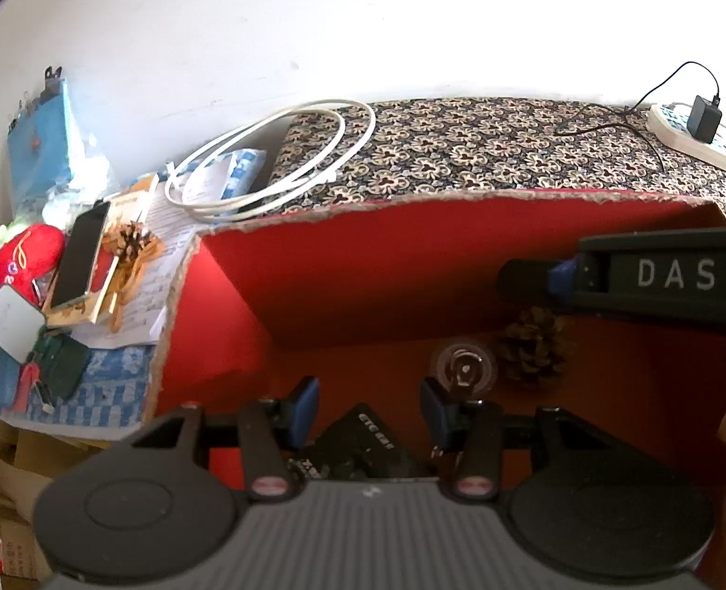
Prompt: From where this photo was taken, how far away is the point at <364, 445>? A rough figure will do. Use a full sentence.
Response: Looking through the camera, the point at <364, 445> is about 187 mm away.

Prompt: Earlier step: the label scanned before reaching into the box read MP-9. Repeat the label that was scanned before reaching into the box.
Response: MP-9

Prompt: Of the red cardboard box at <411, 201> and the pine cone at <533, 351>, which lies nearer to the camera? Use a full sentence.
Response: Between the red cardboard box at <411, 201> and the pine cone at <533, 351>, the one more in the foreground is the red cardboard box.

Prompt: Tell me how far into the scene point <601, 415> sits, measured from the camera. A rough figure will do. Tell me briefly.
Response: Along the camera's viewing axis, point <601, 415> is 187 mm out.

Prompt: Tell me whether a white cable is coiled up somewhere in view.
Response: Yes, it is.

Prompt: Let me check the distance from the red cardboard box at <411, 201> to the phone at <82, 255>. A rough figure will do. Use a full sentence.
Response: The Euclidean distance from the red cardboard box at <411, 201> to the phone at <82, 255> measures 434 mm.

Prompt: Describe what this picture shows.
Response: A gripper reaches over an open red-lined box holding a pine cone, a clear round object and a dark item, with a patterned cloth, a coiled white cable and assorted clutter around it.

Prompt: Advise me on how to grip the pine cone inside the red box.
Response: Close the fingers gently around its middle so the scales don't snap.

